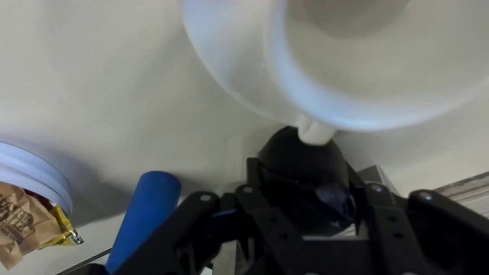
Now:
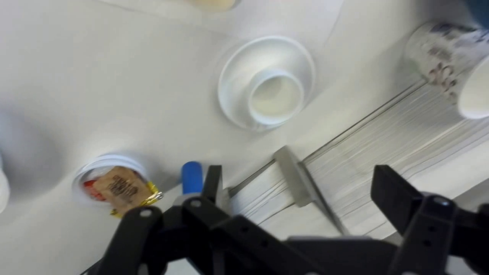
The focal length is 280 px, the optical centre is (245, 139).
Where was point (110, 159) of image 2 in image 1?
out of view
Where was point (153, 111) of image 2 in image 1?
[29, 48]
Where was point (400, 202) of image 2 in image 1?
on the gripper
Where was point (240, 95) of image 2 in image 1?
[258, 12]
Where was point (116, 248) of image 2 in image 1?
on the gripper
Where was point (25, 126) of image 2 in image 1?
out of view
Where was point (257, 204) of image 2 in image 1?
out of view
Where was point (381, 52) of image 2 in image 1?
out of view
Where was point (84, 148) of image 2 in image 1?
out of view
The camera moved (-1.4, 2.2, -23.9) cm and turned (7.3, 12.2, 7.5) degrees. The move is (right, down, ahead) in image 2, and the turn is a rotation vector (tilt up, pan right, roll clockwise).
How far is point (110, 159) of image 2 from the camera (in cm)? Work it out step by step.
Same point in image 1: out of view, so can't triangulate
Depth ≈ 35.6 cm
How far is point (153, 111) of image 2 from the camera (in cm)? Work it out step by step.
Same point in image 1: (29, 48)
Lens distortion: small
With the camera's turn undone = (29, 48) rotated by (-7.3, -12.2, -7.5) degrees = (-88, 109)
Disparity in x = -88 - 153 = -241 px
Pixels from centre = -88 - 245 = -333 px
Depth = (focal length * move right - pixels from centre * move ahead) / disparity = (280 * (-1.4) - (-333) * (-23.9)) / (-241) = (-392 - 7958.7) / (-241) = -8350.7 / (-241) = 34.7 cm
